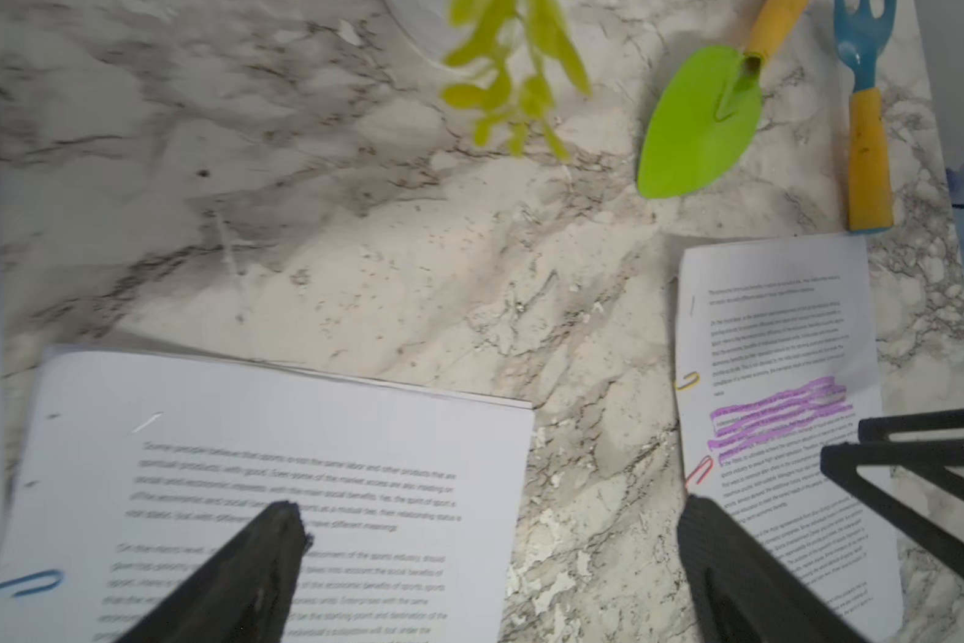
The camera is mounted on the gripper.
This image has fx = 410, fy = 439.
If this photo were converted to a disparity image with closer points shown lighter, which would be lighter, the blue paperclip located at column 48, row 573 or the green trowel? -> The blue paperclip
From the camera's perspective, is 'to the right of the green trowel' a wrong description of where the blue paperclip is? -> Yes
Would the blue paperclip have to shift left in the image to move horizontally toward the green trowel? -> No
If the only one of the blue paperclip and the green trowel left unmoved is the one nearest the lens, is the blue paperclip left unmoved? -> Yes
